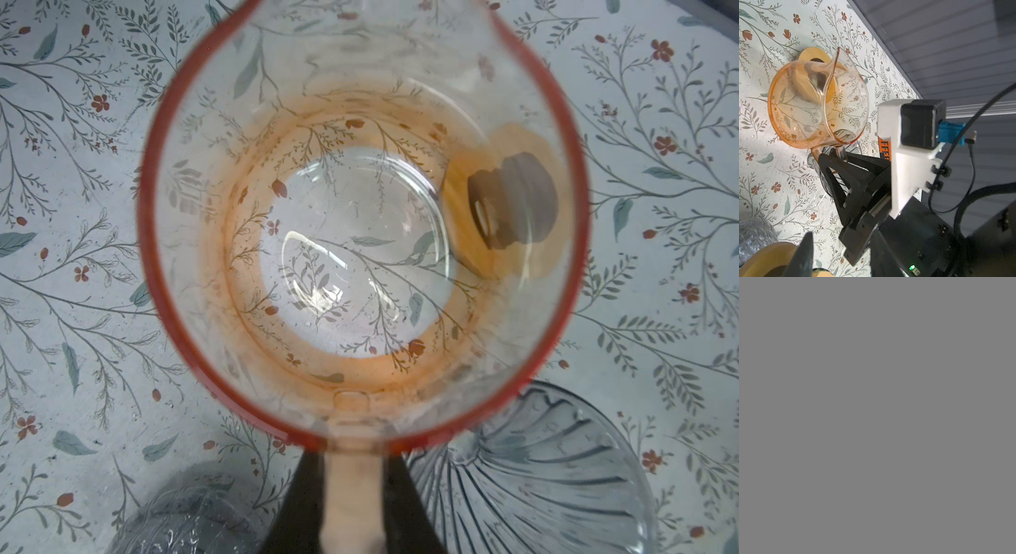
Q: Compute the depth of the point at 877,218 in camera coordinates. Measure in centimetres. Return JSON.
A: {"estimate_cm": 15.7}
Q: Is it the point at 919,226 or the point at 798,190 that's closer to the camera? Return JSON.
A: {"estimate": "point at 919,226"}
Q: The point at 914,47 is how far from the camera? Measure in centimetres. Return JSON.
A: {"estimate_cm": 64.4}
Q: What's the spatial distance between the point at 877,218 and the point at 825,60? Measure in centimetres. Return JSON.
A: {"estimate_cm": 30.8}
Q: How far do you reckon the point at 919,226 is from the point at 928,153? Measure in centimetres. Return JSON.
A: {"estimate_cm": 6.5}
